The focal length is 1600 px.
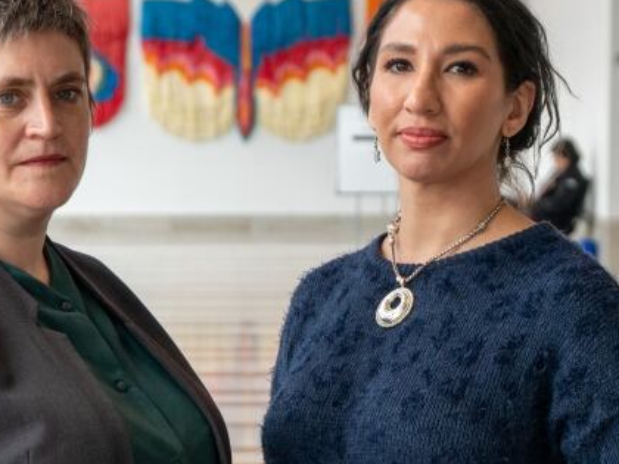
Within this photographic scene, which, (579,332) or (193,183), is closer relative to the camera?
(579,332)

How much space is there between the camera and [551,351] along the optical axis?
203 cm

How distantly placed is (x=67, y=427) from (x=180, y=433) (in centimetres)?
28

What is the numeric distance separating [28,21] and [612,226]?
18.6 metres

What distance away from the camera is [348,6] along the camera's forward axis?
24.1 meters

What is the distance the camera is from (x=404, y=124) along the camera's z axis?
2.18 m

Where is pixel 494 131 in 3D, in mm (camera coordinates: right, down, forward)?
(253, -137, 2209)

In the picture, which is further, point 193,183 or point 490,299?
point 193,183

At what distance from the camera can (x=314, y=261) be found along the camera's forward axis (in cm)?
1859

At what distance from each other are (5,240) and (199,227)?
22.0 meters

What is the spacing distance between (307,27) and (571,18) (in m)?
4.08

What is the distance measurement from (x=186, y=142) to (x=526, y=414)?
2233 cm

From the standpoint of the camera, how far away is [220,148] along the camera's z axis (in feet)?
79.6

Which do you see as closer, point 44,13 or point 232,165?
point 44,13

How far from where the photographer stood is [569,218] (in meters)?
15.2

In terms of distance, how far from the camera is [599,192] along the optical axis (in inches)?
814

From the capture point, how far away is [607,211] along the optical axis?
20.3 meters

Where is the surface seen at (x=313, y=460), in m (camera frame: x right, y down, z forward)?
(0.01, 0.32, 2.23)

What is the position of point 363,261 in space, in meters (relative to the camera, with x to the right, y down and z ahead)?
(0.08, 0.04, 2.35)

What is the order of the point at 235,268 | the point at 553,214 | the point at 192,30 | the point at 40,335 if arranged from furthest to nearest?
the point at 192,30 → the point at 235,268 → the point at 553,214 → the point at 40,335

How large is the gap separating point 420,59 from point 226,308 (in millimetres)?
11847

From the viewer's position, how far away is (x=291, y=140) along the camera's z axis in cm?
2430

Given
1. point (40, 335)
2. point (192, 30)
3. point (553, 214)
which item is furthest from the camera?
point (192, 30)
